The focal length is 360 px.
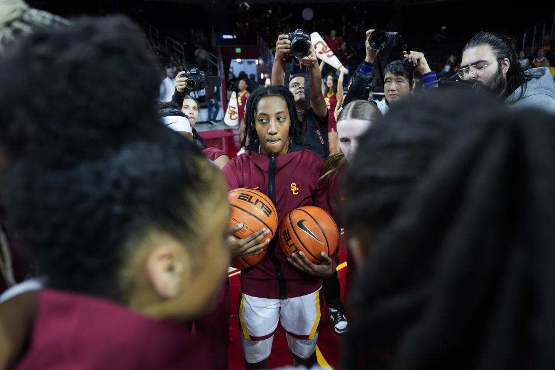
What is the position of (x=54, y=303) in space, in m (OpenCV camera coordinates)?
(-0.39, 0.20, 0.62)

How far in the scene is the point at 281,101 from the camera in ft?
7.16

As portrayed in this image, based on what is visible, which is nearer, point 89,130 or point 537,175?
point 537,175

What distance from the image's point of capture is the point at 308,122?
115 inches

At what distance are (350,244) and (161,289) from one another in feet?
1.22

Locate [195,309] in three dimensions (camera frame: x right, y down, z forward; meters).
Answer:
(-0.17, 0.25, 0.73)

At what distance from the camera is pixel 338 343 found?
2605 millimetres

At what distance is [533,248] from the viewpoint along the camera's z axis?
0.44 m

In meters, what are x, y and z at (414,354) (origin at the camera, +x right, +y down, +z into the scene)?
(0.19, 0.24, 0.50)

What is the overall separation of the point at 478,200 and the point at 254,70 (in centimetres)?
1975

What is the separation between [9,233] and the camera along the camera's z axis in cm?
88

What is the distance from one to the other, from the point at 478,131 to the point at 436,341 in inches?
11.4

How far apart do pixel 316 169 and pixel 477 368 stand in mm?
1695

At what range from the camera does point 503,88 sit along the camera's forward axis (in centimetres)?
241

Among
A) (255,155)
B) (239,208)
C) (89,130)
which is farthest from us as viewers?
(255,155)

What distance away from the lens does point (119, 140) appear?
2.03 ft

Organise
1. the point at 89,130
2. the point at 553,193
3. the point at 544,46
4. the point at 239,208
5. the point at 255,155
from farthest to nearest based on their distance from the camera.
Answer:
the point at 544,46 > the point at 255,155 > the point at 239,208 > the point at 89,130 > the point at 553,193

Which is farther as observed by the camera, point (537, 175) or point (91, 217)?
point (91, 217)

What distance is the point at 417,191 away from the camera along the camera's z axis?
0.49m

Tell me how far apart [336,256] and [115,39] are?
1.79 metres

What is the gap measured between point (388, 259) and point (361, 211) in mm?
95

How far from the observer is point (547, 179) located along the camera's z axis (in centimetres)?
43

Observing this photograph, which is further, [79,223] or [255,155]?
[255,155]
